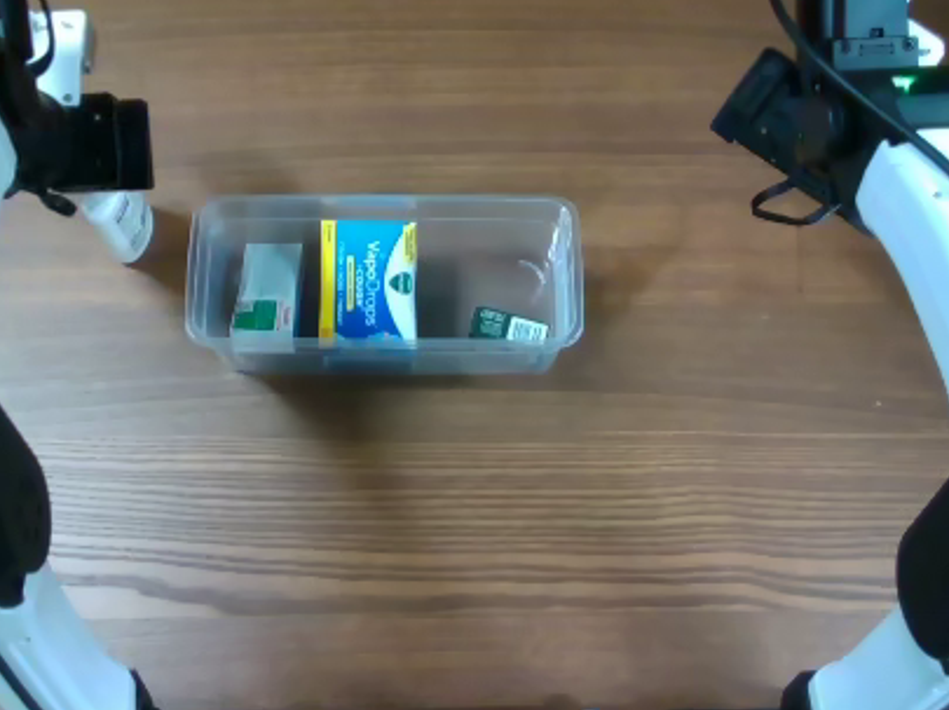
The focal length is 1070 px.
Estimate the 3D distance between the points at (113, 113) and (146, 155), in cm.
3.8
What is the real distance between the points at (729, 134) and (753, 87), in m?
0.036
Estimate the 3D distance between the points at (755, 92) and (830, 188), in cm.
8.8
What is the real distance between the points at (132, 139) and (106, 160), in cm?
3.0
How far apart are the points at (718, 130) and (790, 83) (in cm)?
6.1
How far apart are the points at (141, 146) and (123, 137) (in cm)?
1.6
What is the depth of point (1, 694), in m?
0.594
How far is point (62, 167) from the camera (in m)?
0.740
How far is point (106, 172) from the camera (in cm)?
76.4
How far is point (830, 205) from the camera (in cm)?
75.0
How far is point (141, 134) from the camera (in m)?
0.783
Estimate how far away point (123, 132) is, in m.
0.783
